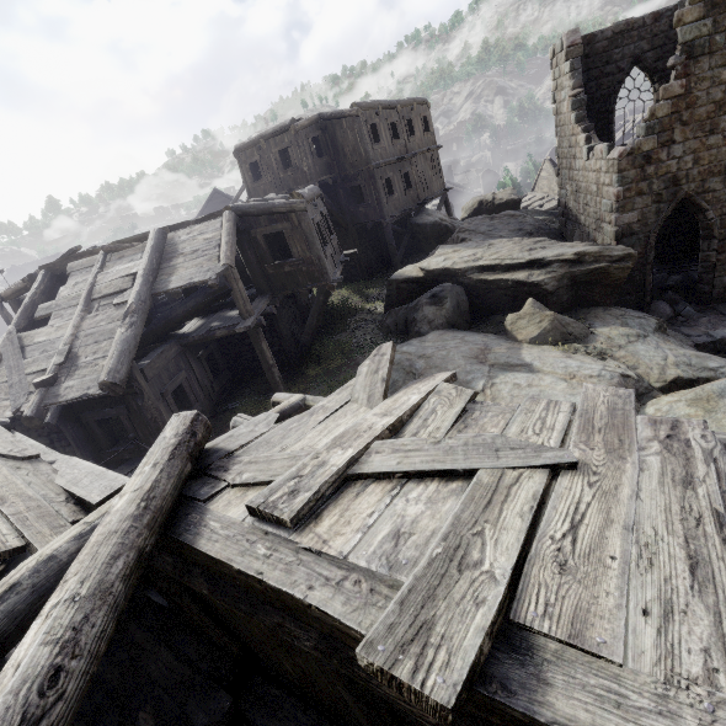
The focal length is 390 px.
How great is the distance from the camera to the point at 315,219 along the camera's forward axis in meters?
13.6

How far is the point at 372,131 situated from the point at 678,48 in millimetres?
13700

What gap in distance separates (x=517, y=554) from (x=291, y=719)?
13.3 feet

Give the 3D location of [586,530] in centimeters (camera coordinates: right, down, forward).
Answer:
(136, 102, 242)

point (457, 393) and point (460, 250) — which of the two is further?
point (460, 250)

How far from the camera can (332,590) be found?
8.00 ft

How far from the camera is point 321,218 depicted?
50.0 ft

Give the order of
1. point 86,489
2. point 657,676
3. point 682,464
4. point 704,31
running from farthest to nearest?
1. point 704,31
2. point 86,489
3. point 682,464
4. point 657,676

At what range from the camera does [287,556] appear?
274cm

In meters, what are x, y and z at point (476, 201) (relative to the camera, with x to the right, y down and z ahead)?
(8.79, -12.53, 30.47)

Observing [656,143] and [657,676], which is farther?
[656,143]

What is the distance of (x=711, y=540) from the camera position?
224 centimetres

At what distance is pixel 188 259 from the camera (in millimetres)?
11715

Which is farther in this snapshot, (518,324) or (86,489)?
(518,324)

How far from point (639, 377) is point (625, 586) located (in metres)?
8.64

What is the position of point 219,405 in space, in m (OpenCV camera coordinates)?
(-4.80, 1.41, 13.14)

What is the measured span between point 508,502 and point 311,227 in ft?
38.7

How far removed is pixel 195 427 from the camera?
4064 millimetres

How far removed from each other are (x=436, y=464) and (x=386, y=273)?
70.6ft

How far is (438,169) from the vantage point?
2746 centimetres

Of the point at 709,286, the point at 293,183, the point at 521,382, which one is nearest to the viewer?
the point at 521,382

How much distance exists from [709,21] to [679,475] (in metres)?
14.5

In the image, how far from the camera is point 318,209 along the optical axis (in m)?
15.0
